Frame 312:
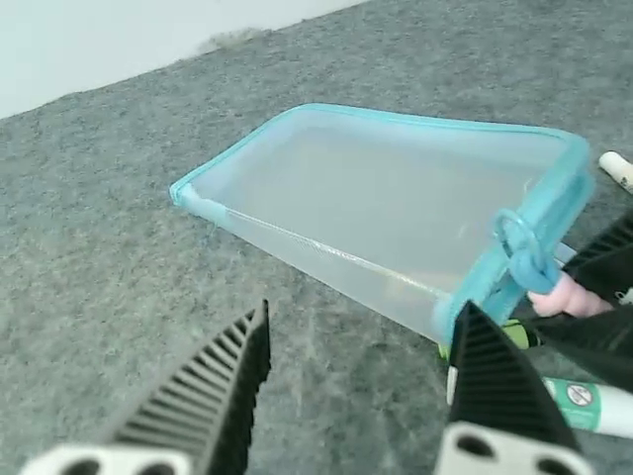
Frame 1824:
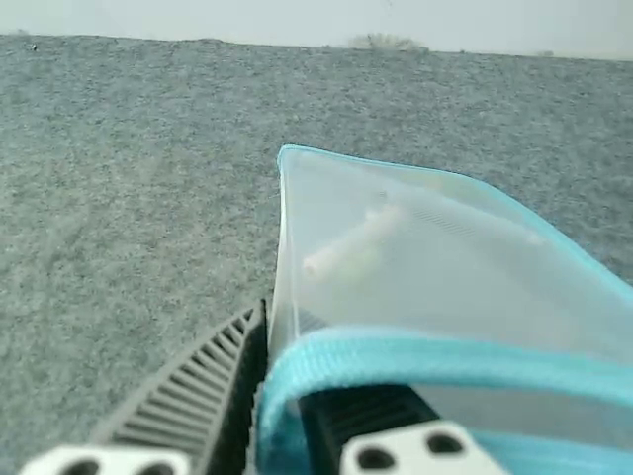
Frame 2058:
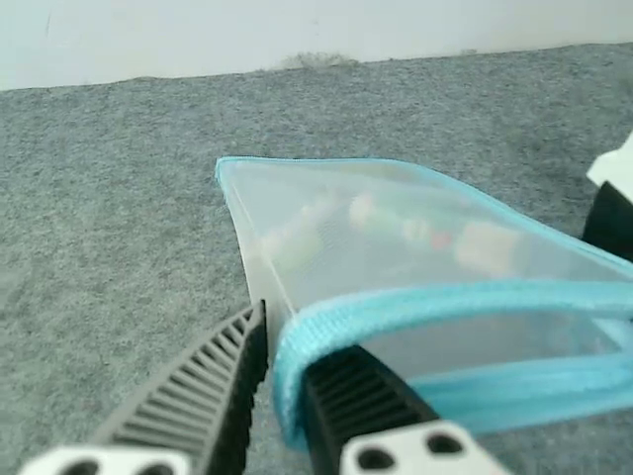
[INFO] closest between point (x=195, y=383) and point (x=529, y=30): Point (x=195, y=383)
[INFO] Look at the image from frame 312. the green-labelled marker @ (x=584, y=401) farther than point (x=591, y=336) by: 61 mm
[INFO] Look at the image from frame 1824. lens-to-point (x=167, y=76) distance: 335 mm
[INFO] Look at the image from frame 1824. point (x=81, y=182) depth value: 265 mm
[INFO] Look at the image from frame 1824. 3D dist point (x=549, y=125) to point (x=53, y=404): 343 mm
